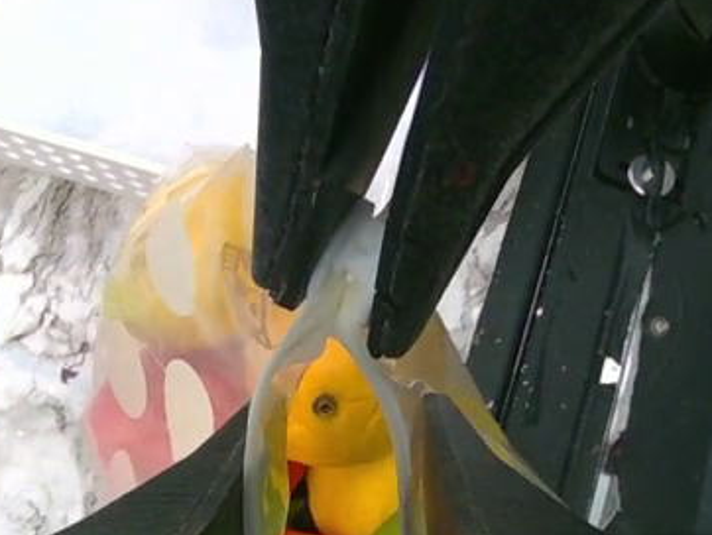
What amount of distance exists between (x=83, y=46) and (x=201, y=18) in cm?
7.3

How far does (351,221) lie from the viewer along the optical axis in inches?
3.71

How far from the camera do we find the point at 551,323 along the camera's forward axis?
0.46 meters

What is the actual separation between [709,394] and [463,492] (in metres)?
0.42

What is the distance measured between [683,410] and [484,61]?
0.44 meters

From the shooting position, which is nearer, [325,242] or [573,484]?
[325,242]

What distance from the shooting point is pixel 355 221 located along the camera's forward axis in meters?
0.09

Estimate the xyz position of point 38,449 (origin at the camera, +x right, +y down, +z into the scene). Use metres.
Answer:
(-0.171, 0.098, 0.416)

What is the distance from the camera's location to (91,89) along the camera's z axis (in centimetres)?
47.5

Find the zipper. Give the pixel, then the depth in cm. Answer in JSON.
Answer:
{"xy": [345, 270], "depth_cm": 9.7}

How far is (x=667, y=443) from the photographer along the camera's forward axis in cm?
44.3

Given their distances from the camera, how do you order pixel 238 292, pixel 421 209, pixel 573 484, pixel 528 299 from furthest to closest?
pixel 528 299, pixel 573 484, pixel 238 292, pixel 421 209

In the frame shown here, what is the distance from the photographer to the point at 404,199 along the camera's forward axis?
8.2cm

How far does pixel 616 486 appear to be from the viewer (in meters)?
0.43

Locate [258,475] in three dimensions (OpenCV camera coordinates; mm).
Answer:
(-14, 30, 109)

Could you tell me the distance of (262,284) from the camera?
10.3 centimetres

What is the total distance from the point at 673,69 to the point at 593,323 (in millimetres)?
168

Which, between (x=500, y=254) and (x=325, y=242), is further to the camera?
(x=500, y=254)
